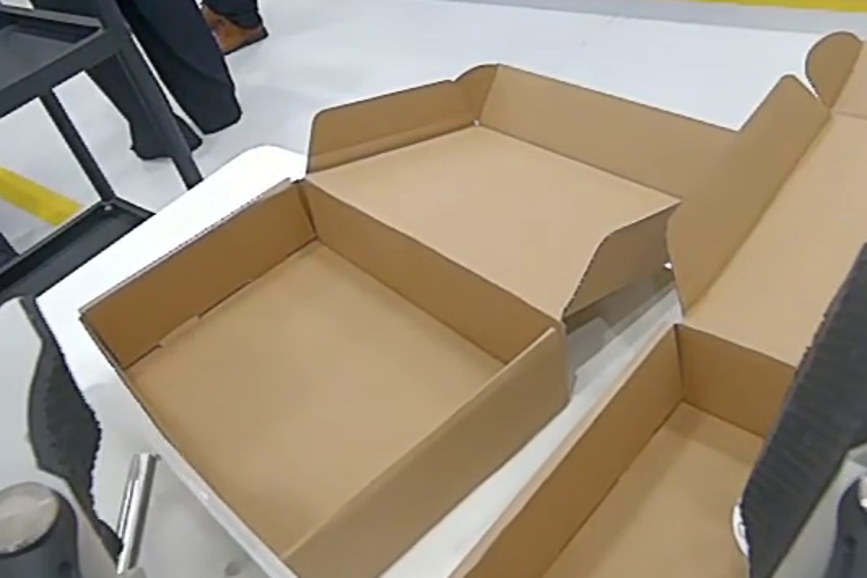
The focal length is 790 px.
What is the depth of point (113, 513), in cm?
50.8
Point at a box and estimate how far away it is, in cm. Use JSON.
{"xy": [332, 372], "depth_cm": 56.1}
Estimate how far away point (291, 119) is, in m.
2.04
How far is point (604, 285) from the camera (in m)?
0.50
